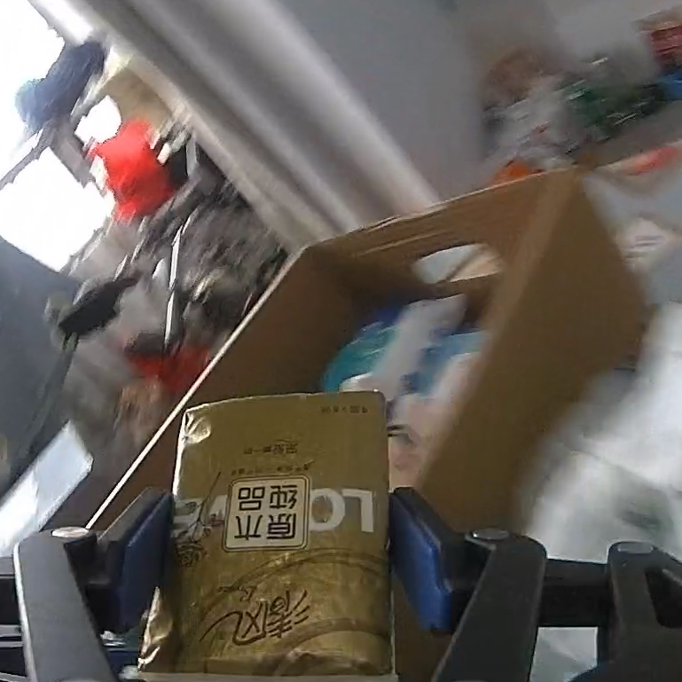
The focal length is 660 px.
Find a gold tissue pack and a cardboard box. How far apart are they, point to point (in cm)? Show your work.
Gold tissue pack: pixel (285, 535), depth ~ 11.3 cm
Cardboard box: pixel (577, 269), depth ~ 34.8 cm
Offset across the image ~ 18.7 cm
Depth offset = 34.8 - 11.3 = 23.5 cm
Distance = sqrt(offset across the image**2 + depth offset**2) = sqrt(18.7**2 + 23.5**2) = 30.0 cm
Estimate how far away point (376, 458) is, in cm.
12.1
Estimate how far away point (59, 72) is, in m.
2.445
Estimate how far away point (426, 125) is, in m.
1.731
